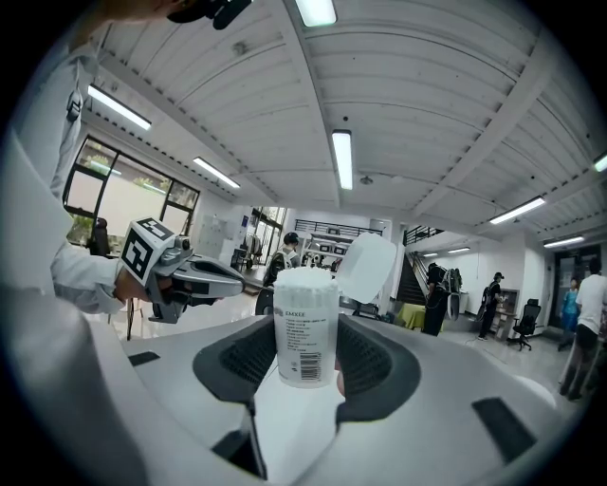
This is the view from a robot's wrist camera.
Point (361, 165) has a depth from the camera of 217 centimeters.
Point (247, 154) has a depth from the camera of 240 centimeters.
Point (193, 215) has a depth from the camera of 382 centimeters.
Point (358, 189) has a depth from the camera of 294 centimeters.
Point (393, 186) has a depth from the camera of 247 centimeters.
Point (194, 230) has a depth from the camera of 357 centimeters.
